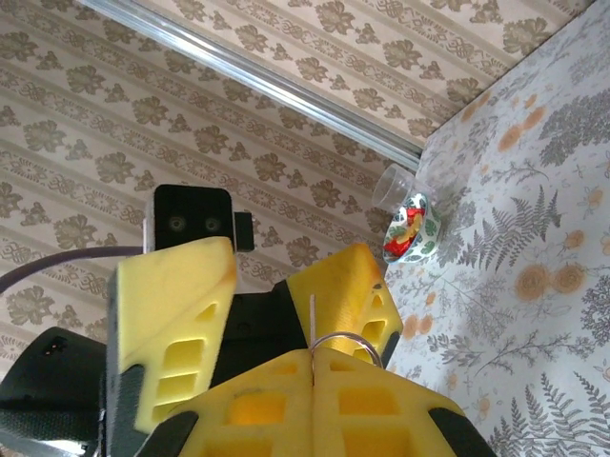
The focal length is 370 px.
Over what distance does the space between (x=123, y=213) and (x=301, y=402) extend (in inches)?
28.77

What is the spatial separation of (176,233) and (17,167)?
0.690m

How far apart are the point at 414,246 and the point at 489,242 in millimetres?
107

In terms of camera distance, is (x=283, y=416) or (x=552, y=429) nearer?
(x=283, y=416)

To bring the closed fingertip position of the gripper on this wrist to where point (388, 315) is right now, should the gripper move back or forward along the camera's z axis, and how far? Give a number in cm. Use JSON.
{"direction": "forward", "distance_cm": 4.3}

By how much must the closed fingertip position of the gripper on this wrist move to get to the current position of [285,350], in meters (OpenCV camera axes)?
(-0.012, 0.022, 0.082)

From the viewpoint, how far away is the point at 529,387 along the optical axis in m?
0.324

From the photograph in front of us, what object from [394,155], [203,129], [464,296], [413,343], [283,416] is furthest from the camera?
[394,155]

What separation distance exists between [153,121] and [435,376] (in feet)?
2.276

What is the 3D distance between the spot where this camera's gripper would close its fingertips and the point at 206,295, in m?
0.033

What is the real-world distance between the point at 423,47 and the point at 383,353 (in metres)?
0.630

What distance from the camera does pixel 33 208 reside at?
66.8 cm

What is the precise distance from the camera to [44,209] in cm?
67.1

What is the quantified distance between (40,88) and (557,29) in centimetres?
90.3

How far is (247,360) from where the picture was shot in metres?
0.166

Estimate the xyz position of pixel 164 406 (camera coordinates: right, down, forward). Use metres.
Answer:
(-0.042, 0.052, 0.107)

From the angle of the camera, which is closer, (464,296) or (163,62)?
(464,296)

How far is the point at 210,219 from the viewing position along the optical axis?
19.7 centimetres

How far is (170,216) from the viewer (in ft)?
0.613

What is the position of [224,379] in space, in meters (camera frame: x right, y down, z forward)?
(-0.035, 0.064, 0.157)

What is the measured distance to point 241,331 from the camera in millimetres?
171

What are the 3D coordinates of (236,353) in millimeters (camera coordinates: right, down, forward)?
(-32, 56, 166)

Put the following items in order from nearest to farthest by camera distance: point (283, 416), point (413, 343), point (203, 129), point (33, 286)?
point (283, 416)
point (413, 343)
point (33, 286)
point (203, 129)

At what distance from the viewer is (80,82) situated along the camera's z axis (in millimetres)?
745

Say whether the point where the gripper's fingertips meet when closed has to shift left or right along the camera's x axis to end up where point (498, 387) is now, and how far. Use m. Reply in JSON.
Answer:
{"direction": "right", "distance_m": 0.183}

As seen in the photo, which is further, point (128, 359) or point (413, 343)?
point (413, 343)

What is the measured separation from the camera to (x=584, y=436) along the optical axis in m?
0.267
